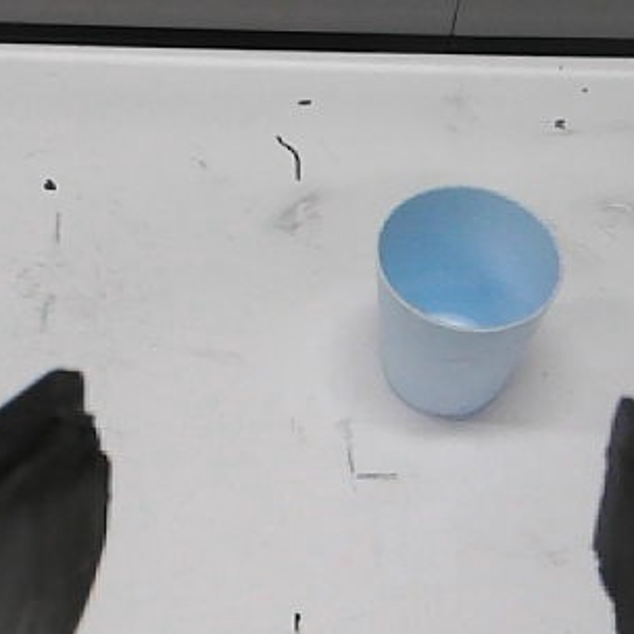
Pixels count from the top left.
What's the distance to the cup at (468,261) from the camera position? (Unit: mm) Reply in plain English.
From the lens, the cup at (468,261) is about 460 mm away.
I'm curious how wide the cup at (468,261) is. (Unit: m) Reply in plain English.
A grasp on the cup at (468,261) requires a jaw opening of about 0.069 m.
